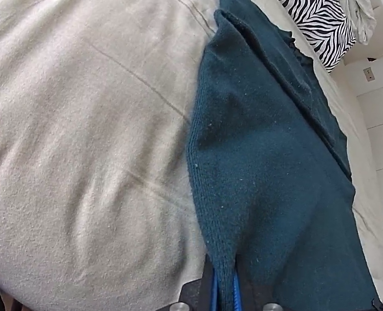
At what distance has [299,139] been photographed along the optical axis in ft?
1.07

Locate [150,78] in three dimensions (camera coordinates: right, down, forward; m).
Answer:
(-0.029, -0.054, 0.168)

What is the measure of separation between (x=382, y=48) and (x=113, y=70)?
264.6cm

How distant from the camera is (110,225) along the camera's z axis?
4.71 inches

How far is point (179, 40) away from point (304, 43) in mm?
689

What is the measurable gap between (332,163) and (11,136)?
470 millimetres

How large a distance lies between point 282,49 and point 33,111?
1.359ft

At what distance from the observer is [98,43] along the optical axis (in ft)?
0.47

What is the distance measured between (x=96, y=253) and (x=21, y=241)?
1.52 inches

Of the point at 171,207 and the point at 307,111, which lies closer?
the point at 171,207

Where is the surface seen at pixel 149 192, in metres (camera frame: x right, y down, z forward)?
(-0.024, 0.021, 0.143)

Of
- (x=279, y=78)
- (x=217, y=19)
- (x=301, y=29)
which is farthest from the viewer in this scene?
(x=301, y=29)

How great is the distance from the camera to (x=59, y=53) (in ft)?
0.41

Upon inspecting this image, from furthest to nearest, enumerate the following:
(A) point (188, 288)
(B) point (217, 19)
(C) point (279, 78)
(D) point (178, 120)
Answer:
(C) point (279, 78), (B) point (217, 19), (D) point (178, 120), (A) point (188, 288)

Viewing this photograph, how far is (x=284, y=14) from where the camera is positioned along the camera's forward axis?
0.68m

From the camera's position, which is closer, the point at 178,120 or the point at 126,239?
the point at 126,239

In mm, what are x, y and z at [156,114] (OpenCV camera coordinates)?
(-23, -28, 165)

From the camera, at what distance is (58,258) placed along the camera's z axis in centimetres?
9.8

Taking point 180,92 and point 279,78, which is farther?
point 279,78

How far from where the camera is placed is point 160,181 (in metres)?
0.15

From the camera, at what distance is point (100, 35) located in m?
0.15

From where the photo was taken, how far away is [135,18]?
0.573ft

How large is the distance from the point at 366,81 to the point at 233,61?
2.75 metres
